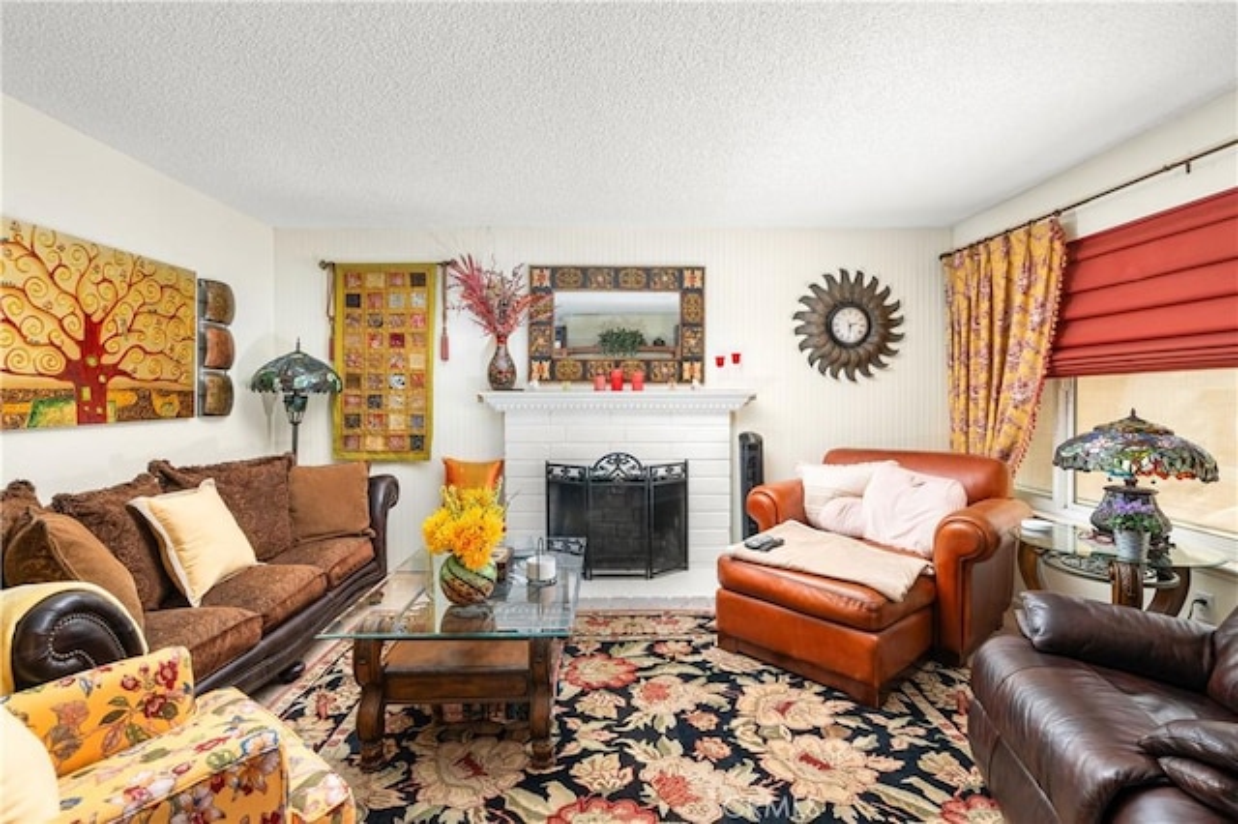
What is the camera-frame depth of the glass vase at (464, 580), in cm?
205.1
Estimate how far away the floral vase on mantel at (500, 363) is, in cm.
381.2
